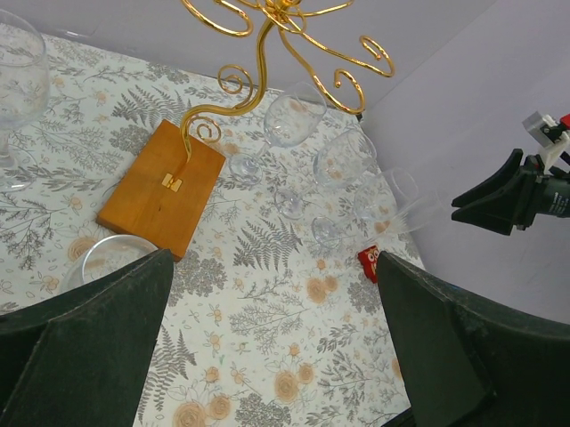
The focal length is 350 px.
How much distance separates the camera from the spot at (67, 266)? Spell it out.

forty-one centimetres

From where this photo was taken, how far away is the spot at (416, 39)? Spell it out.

eighty-three centimetres

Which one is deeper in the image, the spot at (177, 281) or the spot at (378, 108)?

the spot at (378, 108)

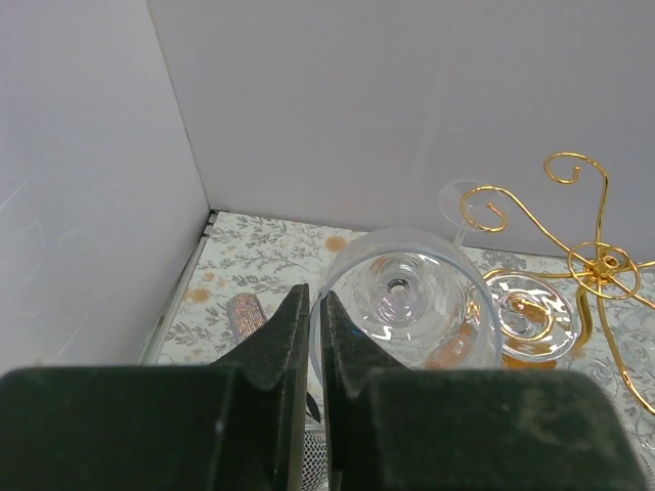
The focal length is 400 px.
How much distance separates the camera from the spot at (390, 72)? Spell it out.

fifty-three centimetres

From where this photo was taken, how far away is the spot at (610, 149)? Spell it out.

fifty-seven centimetres

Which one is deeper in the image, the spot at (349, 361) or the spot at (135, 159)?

the spot at (135, 159)

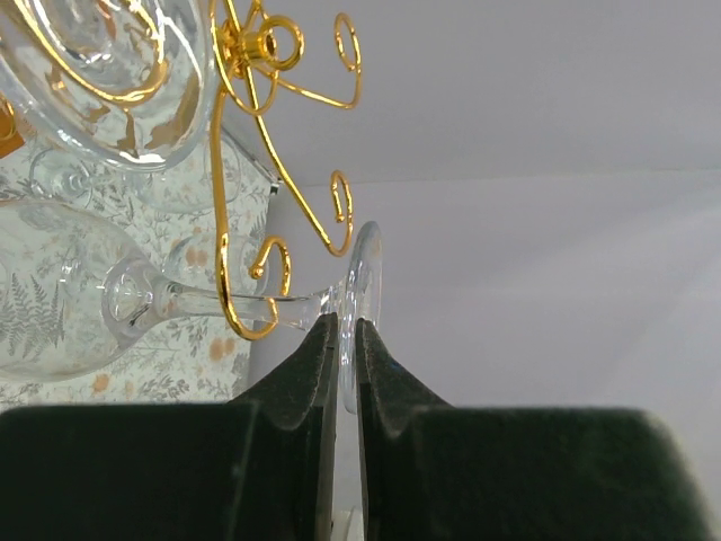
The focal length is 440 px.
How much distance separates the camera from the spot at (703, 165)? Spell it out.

seventy-seven centimetres

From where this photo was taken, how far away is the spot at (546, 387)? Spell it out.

seventy-one centimetres

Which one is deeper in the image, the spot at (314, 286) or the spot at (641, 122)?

the spot at (314, 286)

